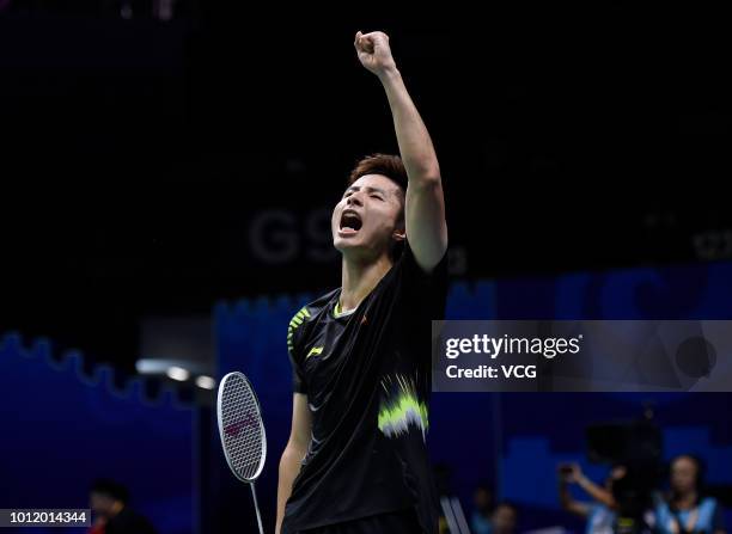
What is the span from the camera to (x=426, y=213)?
242cm

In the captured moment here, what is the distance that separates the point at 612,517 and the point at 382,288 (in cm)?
491

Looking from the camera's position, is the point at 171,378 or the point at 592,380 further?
the point at 171,378

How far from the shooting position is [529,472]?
9078mm

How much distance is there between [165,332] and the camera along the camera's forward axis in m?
11.3

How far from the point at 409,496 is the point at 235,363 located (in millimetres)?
7550

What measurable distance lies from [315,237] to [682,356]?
3488 mm

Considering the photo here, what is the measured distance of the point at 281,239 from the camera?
1067cm

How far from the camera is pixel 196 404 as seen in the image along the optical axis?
9773 mm

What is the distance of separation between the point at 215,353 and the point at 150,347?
59.3 inches

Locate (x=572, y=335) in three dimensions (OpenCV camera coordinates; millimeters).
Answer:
(1487, 491, 8797)

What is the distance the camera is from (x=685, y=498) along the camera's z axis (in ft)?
21.2

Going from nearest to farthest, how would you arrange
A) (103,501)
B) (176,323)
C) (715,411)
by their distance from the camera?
(103,501)
(715,411)
(176,323)

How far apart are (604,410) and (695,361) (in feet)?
2.75

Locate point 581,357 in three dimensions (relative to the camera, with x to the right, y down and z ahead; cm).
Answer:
(153, 64, 865)

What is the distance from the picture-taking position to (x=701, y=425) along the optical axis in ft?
28.2

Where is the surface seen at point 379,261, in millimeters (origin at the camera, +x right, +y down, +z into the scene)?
(30, -13, 2676)

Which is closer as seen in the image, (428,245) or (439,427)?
(428,245)

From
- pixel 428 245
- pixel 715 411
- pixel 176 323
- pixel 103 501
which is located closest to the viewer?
pixel 428 245

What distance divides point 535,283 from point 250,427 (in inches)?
243

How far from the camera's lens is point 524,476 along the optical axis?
9078mm

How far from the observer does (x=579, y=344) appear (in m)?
8.67

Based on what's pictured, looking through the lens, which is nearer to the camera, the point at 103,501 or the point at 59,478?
the point at 103,501
